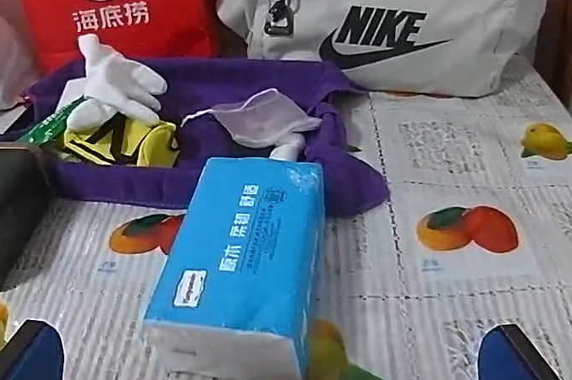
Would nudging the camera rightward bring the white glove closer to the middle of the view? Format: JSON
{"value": "no"}
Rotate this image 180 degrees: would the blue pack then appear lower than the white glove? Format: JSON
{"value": "no"}
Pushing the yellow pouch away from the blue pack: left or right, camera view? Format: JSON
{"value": "left"}
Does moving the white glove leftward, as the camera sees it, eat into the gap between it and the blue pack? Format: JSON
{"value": "no"}
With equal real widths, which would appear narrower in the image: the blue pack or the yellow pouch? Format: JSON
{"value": "the yellow pouch"}
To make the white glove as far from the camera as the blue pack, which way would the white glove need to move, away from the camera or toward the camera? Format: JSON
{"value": "toward the camera"}
